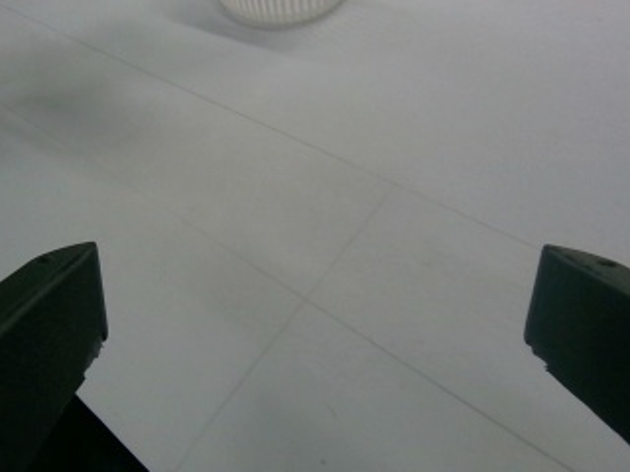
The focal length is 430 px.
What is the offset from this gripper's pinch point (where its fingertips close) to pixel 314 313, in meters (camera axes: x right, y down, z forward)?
(0.001, 0.034, 0.111)

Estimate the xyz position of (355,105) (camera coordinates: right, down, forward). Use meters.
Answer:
(0.028, -0.092, 0.305)

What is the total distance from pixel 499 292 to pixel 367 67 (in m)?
0.193

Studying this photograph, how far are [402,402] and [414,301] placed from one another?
50 millimetres

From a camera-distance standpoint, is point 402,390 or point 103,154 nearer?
point 402,390

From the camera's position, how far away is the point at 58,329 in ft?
0.226

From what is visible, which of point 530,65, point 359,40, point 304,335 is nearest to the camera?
point 304,335

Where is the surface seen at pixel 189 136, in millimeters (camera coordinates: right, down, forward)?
(-90, -71, 300)

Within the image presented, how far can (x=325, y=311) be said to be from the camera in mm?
224

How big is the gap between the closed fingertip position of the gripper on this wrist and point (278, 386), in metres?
0.114

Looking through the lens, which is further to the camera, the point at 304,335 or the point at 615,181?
the point at 615,181

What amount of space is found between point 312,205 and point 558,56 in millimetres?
211

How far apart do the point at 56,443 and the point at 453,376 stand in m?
0.191

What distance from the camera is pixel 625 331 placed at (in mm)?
77

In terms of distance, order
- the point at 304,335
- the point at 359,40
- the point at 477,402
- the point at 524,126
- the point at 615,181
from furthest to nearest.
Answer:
the point at 359,40 > the point at 524,126 > the point at 615,181 > the point at 304,335 > the point at 477,402

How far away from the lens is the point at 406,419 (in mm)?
195

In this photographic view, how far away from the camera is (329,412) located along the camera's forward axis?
19.8cm

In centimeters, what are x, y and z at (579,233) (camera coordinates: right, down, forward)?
(14.0, -0.2, 24.0)

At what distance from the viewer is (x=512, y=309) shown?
21.9 cm

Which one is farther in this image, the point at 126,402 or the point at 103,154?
the point at 103,154

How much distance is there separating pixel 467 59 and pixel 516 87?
42 millimetres

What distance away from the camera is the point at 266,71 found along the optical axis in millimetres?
333

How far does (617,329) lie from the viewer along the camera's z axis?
7.8 cm

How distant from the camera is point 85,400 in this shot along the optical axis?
204mm

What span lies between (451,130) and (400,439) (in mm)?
190

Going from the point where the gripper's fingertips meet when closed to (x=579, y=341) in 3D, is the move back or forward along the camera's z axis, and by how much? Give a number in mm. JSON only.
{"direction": "back", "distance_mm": 28}

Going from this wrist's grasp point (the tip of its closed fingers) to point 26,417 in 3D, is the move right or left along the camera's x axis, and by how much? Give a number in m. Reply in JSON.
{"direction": "left", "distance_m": 0.041}
